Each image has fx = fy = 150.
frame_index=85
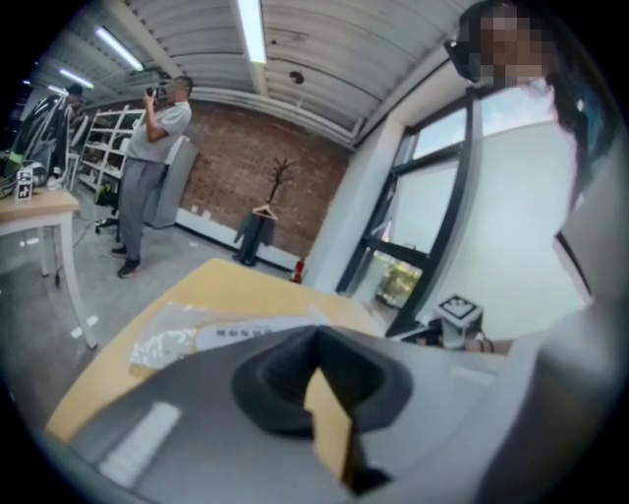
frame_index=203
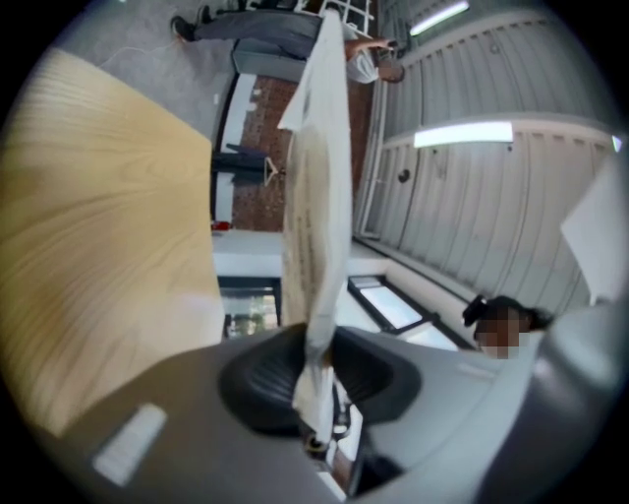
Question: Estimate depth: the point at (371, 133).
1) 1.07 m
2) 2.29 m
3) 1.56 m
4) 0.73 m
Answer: 2

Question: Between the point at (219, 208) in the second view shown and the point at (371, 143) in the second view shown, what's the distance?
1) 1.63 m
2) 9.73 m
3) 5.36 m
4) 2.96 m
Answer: 4

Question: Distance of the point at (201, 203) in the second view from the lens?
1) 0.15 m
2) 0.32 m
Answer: 2

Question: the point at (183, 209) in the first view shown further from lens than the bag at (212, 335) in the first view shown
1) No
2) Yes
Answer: 2

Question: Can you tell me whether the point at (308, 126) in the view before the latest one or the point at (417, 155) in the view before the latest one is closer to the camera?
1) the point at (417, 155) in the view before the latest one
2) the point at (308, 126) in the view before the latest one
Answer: 1

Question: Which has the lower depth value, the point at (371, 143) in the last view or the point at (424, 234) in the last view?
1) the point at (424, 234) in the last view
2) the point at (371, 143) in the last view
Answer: 1

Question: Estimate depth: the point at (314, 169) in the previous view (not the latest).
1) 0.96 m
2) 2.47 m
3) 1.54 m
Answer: 2

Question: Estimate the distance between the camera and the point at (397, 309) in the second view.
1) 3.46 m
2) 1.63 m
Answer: 2

